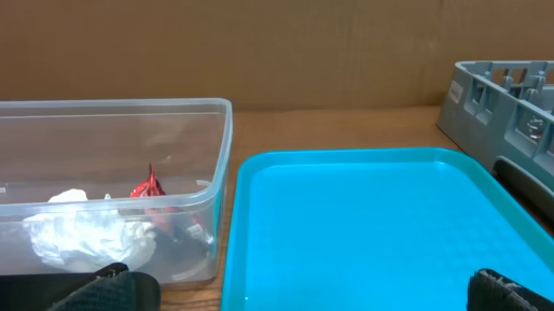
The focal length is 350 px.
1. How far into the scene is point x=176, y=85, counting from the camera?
585 millimetres
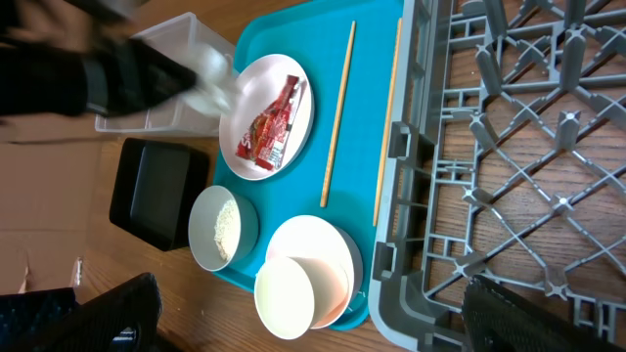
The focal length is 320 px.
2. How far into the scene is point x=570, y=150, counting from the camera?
250 millimetres
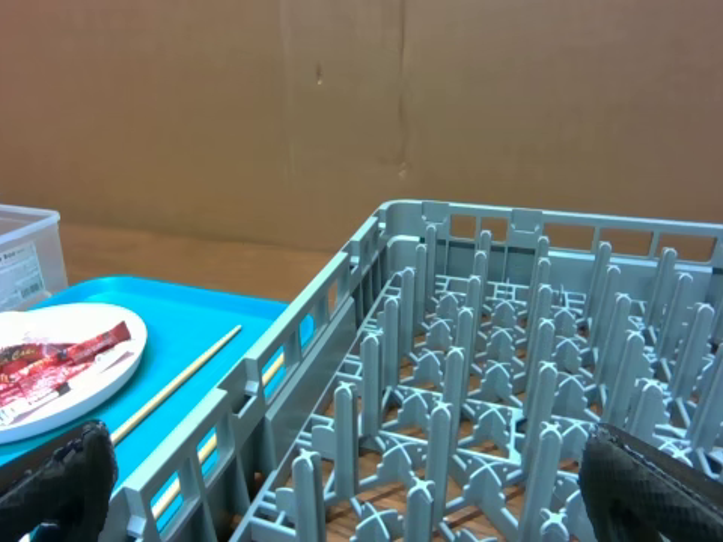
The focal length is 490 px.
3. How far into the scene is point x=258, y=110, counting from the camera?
619 millimetres
